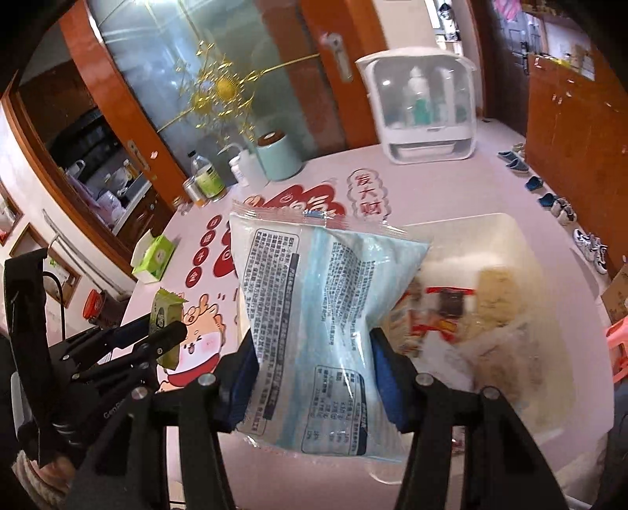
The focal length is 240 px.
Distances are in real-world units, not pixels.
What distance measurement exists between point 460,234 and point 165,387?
60.8cm

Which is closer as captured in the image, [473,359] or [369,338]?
[369,338]

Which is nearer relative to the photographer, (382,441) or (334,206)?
(382,441)

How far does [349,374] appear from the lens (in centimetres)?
9.9

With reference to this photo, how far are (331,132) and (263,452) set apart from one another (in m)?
0.83

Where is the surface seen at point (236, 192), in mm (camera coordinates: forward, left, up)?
(739, 258, 257)

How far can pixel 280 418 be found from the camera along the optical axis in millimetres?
87

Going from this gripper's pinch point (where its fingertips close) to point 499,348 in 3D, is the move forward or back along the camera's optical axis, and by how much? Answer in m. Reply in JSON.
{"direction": "forward", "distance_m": 0.069}

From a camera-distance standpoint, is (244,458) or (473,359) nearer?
(473,359)

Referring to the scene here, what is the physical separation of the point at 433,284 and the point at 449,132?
38.8 cm

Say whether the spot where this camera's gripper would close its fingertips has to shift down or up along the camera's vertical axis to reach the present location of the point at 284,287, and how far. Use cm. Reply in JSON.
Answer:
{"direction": "up", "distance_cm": 2.8}

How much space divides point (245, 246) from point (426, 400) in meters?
0.10

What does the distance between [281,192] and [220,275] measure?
290mm

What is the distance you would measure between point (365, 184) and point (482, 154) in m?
0.38

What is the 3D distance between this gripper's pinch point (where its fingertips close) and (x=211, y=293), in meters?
0.43

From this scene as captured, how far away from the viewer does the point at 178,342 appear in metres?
0.17

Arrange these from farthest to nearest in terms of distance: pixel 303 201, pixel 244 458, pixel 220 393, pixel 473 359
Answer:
pixel 303 201
pixel 244 458
pixel 473 359
pixel 220 393

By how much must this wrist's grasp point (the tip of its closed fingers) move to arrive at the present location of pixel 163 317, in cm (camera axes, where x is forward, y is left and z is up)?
(4.4, 13.0, -0.4)

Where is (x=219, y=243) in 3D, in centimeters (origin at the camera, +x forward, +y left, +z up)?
(59.8, 25.2, 7.2)

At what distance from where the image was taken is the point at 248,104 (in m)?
0.59

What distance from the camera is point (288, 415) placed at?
3.47 inches

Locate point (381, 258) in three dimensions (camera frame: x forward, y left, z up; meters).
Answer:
(0.118, -0.034, 0.006)

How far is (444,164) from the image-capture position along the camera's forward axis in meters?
0.51

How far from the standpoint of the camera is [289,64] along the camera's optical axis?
50.2cm

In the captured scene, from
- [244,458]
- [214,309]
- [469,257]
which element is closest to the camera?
[244,458]

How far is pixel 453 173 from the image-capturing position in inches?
19.05

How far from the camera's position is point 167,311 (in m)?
0.17
